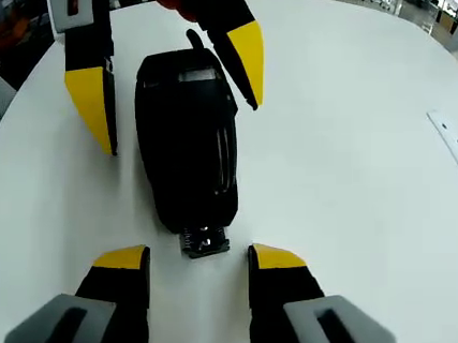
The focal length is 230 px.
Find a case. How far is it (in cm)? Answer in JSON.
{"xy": [186, 149], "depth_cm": 9.5}
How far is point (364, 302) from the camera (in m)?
0.089
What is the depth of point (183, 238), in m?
0.122
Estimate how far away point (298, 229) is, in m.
0.130
